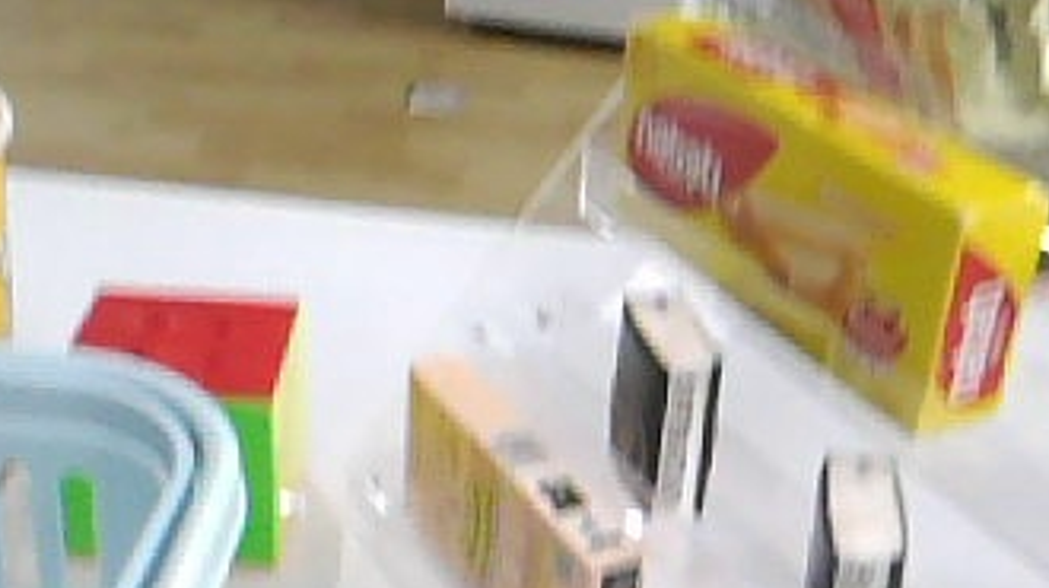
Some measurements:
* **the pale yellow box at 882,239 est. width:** 86 mm
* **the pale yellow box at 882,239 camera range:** 511 mm
